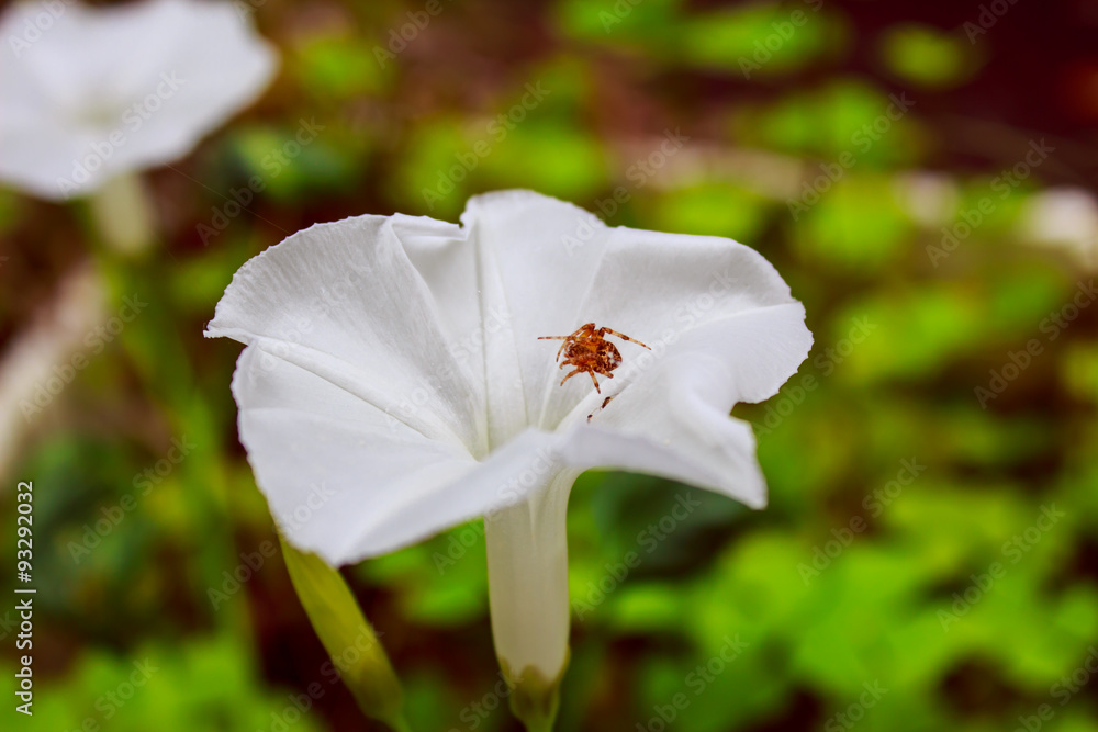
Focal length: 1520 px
Query: Quick check: the white morning glory flower located at (479, 389) wider than 30 mm? Answer in JSON.
Result: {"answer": true}
Query: Checking: how far is the white morning glory flower located at (479, 389) from my camera right now, in millimetres? A rough figure will do. Answer in JSON.
Result: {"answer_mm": 166}
